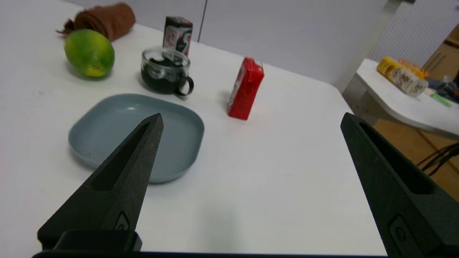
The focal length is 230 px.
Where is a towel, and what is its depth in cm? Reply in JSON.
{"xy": [104, 19], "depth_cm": 42.7}
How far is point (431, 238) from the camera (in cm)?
6.2
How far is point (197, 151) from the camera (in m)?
0.283
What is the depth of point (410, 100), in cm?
77.7
